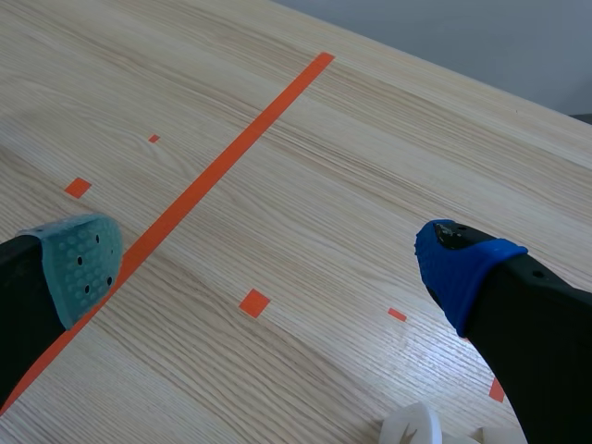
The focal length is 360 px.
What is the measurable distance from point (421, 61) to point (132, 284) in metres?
0.43

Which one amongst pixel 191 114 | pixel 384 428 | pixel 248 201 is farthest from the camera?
pixel 191 114

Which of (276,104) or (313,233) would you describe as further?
(276,104)

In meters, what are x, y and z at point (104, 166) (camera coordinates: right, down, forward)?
(-0.204, -0.056, 0.371)

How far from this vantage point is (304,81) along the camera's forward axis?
44.7 centimetres

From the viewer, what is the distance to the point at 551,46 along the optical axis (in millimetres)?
1110

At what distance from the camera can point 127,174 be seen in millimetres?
368

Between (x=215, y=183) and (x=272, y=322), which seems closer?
(x=272, y=322)

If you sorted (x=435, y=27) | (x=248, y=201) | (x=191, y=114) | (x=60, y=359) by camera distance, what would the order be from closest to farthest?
(x=60, y=359) → (x=248, y=201) → (x=191, y=114) → (x=435, y=27)

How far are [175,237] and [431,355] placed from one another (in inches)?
9.61

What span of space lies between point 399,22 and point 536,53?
461 mm

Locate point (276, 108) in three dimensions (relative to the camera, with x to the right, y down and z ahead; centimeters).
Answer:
(-3.0, -13.0, 42.3)

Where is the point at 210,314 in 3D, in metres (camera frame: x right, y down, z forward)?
(-0.076, 0.079, 0.299)

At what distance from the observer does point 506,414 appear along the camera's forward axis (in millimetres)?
270

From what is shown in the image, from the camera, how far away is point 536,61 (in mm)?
1155

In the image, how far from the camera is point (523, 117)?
0.43 metres

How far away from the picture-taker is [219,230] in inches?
13.35

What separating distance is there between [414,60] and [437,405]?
40.9cm

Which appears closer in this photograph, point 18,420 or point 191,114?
point 18,420

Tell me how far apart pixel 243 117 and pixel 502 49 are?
42.59 inches

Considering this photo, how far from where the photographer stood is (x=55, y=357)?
27.8cm

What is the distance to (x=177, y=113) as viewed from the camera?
16.27 inches

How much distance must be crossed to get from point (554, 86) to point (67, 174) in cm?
146.7
